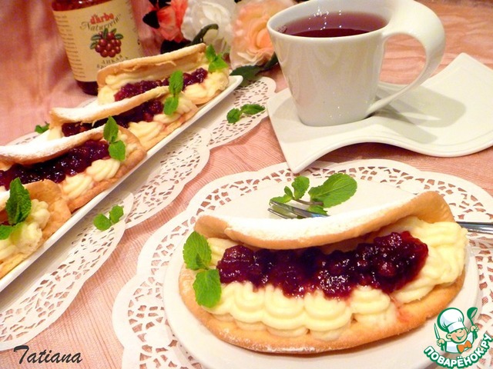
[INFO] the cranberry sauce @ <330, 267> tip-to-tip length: 91 mm.
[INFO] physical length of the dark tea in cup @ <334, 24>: 69 mm.
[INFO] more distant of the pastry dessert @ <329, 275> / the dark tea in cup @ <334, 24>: The dark tea in cup.
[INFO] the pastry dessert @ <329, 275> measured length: 124 mm.
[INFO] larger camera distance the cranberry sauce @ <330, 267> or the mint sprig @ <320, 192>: The mint sprig.
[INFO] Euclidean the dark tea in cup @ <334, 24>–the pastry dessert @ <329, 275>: 195 mm.
